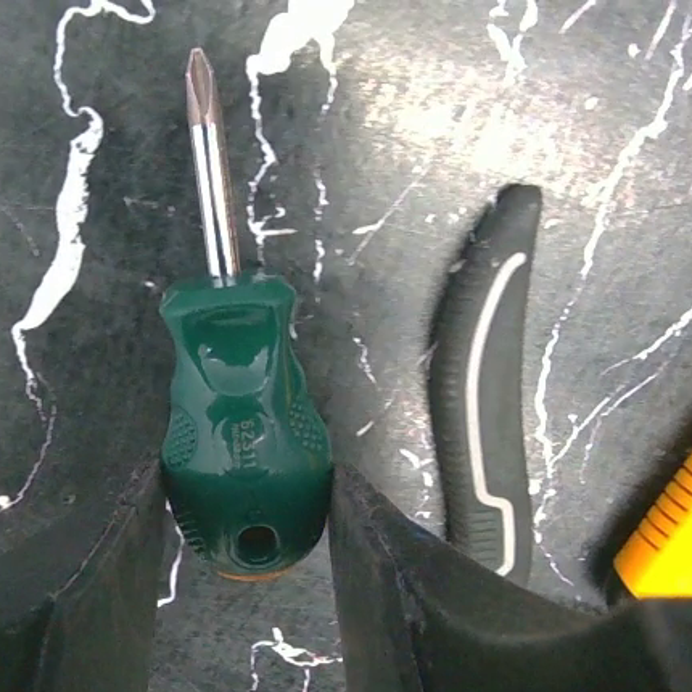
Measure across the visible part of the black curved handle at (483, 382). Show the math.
Physical size ≈ 1.9 cm
Edge pixels: (428, 381), (520, 383)
Size in pixels = √((520 - 428)² + (383 - 381)²) = 92 px
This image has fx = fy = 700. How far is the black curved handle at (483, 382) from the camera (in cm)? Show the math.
Distance from the camera = focal length · physical size / size in pixels = 700 · 1.9 / 92 = 14.5 cm
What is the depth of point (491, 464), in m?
0.15
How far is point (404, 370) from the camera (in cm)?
15.2
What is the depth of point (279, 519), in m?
0.13
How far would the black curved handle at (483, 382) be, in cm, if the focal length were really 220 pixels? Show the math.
Distance from the camera = focal length · physical size / size in pixels = 220 · 1.9 / 92 = 4.5 cm
